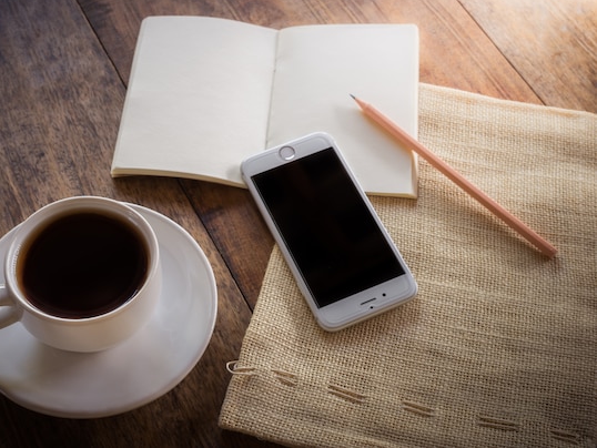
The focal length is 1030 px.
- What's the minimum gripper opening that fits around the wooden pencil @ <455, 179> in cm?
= 0.6
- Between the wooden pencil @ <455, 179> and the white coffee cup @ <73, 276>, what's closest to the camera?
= white coffee cup
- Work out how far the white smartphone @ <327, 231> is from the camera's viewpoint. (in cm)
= 63.8
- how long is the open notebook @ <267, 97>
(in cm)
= 19.6
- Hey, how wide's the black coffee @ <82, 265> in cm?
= 7.2
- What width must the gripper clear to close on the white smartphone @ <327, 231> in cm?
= 6.2
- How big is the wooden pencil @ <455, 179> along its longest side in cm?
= 16.3
